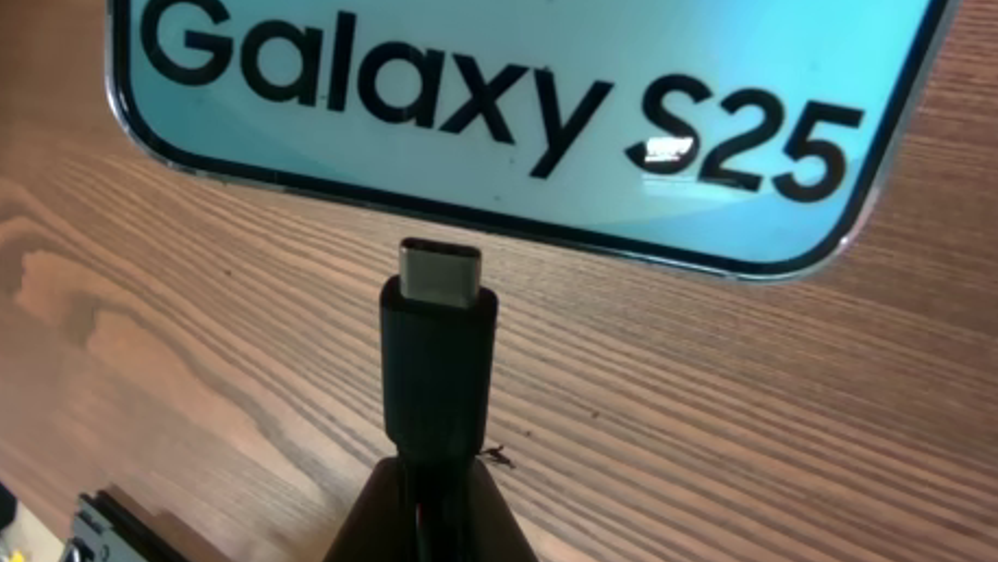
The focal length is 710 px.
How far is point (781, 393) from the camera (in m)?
0.279
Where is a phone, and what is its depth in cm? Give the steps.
Pixel: (574, 44)
Edges: (110, 59), (929, 59)
Span in pixels = 929 - 110 = 819 px
Actual span ~ 7.4 cm
Distance from the camera = focal length * actual span / span in pixels = 710 * 7.4 / 819 = 6.4 cm
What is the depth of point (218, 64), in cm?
6.7
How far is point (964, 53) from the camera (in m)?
0.261
